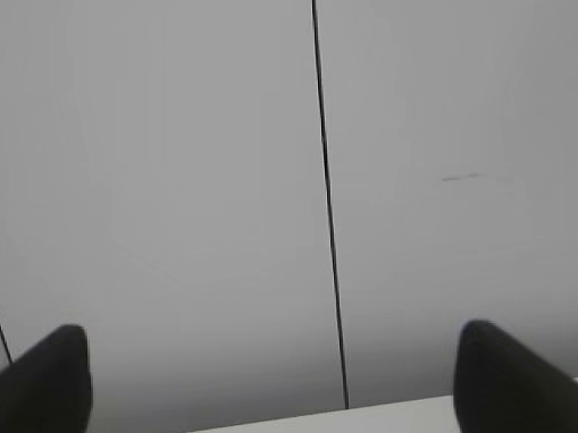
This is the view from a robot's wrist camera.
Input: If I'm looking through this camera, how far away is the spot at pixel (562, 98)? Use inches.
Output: The spot at pixel (562, 98) sits about 22.6 inches away.
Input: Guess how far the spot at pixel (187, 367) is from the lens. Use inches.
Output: Looks like 26.2 inches.
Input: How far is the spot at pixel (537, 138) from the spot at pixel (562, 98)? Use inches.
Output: My estimate is 1.8 inches.
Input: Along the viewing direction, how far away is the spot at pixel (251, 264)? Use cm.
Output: Its depth is about 62.3 centimetres.
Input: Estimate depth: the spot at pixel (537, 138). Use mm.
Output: Around 588 millimetres.
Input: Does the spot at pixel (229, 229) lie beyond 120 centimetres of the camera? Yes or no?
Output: no
